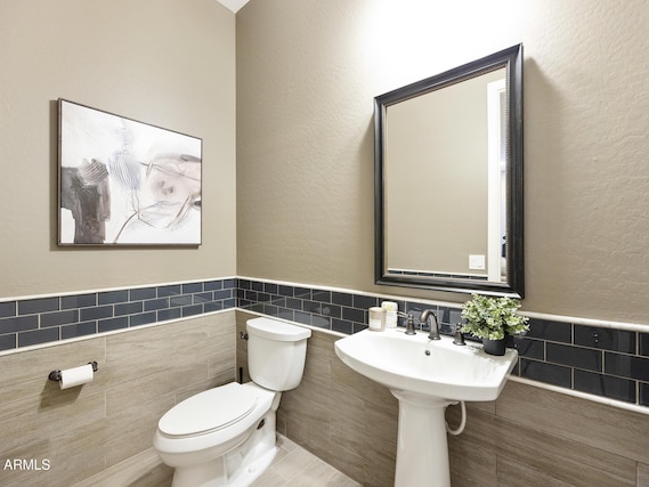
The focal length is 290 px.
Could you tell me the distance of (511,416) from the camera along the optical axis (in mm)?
1057

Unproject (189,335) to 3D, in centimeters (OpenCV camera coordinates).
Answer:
(-87, 60, 194)

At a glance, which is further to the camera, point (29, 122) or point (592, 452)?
point (29, 122)

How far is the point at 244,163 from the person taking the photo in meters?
2.13

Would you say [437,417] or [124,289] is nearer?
[437,417]

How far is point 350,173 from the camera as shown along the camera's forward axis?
155 cm

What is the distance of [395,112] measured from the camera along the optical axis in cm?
138

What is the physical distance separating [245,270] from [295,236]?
564mm

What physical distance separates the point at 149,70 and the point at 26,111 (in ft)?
2.14

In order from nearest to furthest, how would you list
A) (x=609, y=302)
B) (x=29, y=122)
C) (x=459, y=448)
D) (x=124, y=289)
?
(x=609, y=302) → (x=459, y=448) → (x=29, y=122) → (x=124, y=289)

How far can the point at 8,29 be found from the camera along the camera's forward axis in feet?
4.41

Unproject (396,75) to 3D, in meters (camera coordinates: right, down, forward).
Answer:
(0.34, -0.79, 1.38)

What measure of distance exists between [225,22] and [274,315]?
2107mm

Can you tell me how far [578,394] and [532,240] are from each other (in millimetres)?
519

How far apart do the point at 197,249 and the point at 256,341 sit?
2.45ft

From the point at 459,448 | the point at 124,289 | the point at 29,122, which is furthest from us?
the point at 124,289

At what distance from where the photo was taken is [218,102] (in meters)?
2.10

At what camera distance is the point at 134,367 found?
170 centimetres

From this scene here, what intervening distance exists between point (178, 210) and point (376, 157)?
4.18ft

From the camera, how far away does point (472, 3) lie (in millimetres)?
1145

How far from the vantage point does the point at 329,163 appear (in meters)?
1.64

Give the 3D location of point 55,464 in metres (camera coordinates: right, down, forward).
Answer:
(-1.28, 1.05, 1.44)

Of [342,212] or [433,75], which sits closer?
[433,75]
